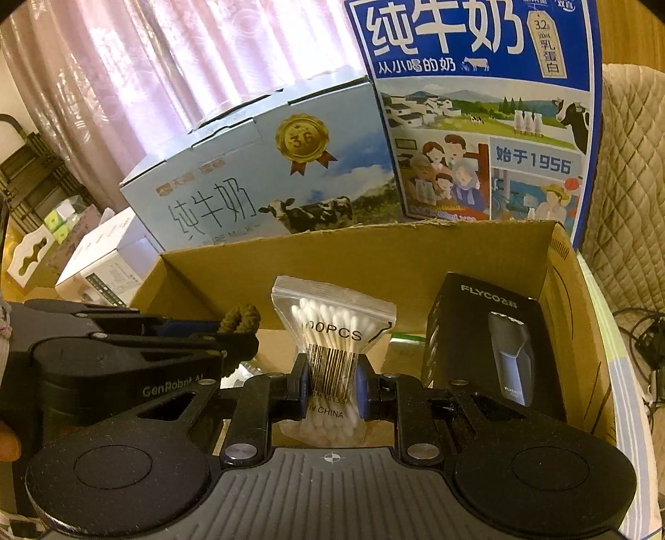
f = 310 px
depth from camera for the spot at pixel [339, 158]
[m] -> Looks like 0.263 metres.
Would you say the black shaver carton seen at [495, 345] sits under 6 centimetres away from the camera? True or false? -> false
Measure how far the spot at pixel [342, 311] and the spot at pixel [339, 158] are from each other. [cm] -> Best guess: 17.5 centimetres.
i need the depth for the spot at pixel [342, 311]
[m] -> Around 0.142 metres.
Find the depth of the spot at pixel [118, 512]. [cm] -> That's 3.2 centimetres.
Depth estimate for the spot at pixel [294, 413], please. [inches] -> That's 3.6 inches.
